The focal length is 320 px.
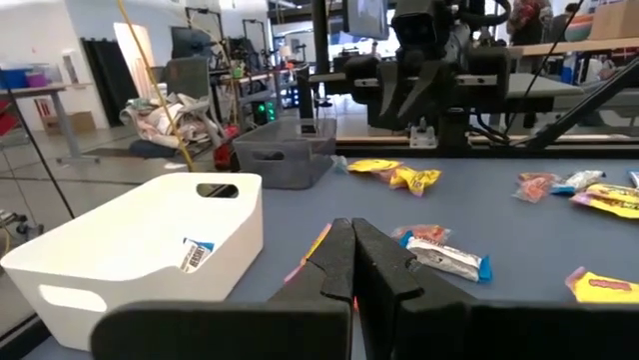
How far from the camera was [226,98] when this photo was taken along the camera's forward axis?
12.346 ft

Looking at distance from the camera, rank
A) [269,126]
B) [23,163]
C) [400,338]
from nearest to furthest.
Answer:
[400,338] < [269,126] < [23,163]

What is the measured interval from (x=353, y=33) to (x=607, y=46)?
178.5 cm

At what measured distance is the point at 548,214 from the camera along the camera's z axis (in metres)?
0.389

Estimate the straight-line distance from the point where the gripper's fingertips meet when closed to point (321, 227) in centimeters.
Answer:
30.0

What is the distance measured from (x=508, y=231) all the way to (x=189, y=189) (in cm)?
37.6

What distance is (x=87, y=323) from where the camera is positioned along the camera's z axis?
228mm

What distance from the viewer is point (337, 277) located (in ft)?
0.219

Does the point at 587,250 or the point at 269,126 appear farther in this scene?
the point at 269,126

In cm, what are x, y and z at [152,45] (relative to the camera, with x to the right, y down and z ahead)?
(-228.4, -185.0, 431.1)

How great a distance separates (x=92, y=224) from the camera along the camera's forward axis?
0.300 meters

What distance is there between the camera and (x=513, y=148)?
1.924 feet

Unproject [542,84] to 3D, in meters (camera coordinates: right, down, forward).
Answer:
(0.659, -0.295, 0.957)

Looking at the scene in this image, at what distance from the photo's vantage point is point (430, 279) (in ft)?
0.215

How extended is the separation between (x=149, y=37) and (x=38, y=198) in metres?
2.537

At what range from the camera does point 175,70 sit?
2646 millimetres

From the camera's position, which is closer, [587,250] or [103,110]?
[587,250]

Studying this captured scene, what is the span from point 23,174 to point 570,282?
15.342 ft

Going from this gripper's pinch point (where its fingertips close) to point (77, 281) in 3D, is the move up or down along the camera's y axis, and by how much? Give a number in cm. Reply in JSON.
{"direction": "down", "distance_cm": 4.5}

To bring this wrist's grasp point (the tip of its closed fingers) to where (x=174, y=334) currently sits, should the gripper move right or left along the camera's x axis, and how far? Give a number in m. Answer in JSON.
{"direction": "left", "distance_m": 0.026}

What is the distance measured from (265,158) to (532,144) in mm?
479

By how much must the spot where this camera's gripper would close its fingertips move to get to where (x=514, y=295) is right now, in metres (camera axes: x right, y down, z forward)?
(0.152, 0.075, 0.161)

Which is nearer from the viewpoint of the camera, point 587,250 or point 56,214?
point 587,250

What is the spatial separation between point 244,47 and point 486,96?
14.768 feet

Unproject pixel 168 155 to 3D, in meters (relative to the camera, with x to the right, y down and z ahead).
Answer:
(-1.100, -0.199, 2.302)

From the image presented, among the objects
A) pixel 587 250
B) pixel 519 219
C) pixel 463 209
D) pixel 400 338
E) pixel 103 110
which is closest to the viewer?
pixel 400 338

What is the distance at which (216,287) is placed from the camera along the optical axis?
10.72 inches
